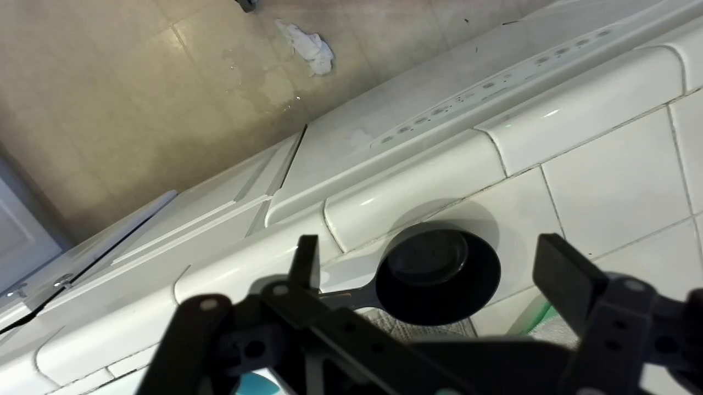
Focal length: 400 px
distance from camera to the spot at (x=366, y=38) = 119.6cm
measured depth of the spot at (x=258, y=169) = 89.3cm
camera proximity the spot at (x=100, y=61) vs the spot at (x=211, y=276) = the spot at (x=211, y=276)
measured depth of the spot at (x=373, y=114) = 75.3cm
